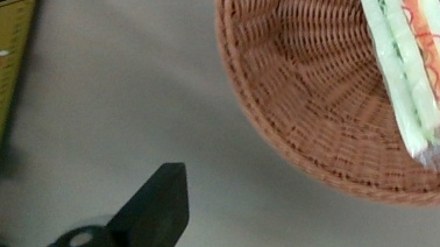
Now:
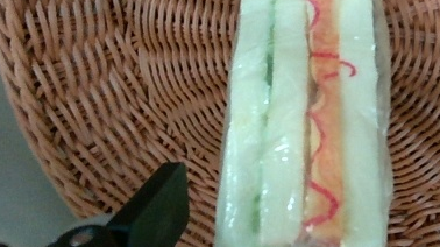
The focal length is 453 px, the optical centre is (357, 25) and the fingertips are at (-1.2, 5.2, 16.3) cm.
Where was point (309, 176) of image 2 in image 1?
[436, 94]
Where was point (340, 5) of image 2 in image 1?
[422, 6]
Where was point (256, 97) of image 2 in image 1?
[397, 66]
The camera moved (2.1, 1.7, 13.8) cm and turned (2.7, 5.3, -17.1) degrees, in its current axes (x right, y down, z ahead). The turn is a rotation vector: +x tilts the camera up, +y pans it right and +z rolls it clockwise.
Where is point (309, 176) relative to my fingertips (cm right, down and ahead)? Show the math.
Match in image 1: (436, 94)
Lens distortion: small
With the camera's turn undone = (436, 94) rotated by (-2.7, -5.3, 17.1) degrees = (368, 129)
Parallax in x = 368 - 309 = 59 px
Pixels from centre = 368 - 357 = 11 px
Depth = (focal length * move right - pixels from centre * move ahead) / parallax = (453 * 2.1 - 11 * 13.8) / 59 = (951.3 - 151.8) / 59 = 799.5 / 59 = 13.6 cm
Right of the camera = (x - centre x) * depth / focal length = (309 - 357) * 13.6 / 453 = -1.4 cm
Down from the camera = (y - centre y) * depth / focal length = (176 - 25) * 13.6 / 453 = 4.5 cm
Offset = (right, down, depth) - fingertips = (-1.4, 4.5, 13.6) - (-1.2, 5.2, 16.3) = (-0.2, -0.7, -2.7) cm
Between the fingers? maybe
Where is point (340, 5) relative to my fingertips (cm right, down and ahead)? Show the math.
Match in image 1: (422, 6)
Lens distortion: small
With the camera's turn undone = (422, 6) rotated by (-2.7, -5.3, 17.1) degrees = (380, 41)
Parallax in x = 380 - 340 = 40 px
Pixels from centre = 380 - 357 = 23 px
Depth = (focal length * move right - pixels from centre * move ahead) / parallax = (453 * 2.1 - 23 * 13.8) / 40 = (951.3 - 317.4) / 40 = 633.9 / 40 = 15.8 cm
Right of the camera = (x - centre x) * depth / focal length = (340 - 357) * 15.8 / 453 = -0.6 cm
Down from the camera = (y - centre y) * depth / focal length = (5 - 25) * 15.8 / 453 = -0.7 cm
Offset = (right, down, depth) - fingertips = (-0.6, -0.7, 15.8) - (-1.2, 5.2, 16.3) = (0.6, -5.9, -0.5) cm
Between the fingers? no
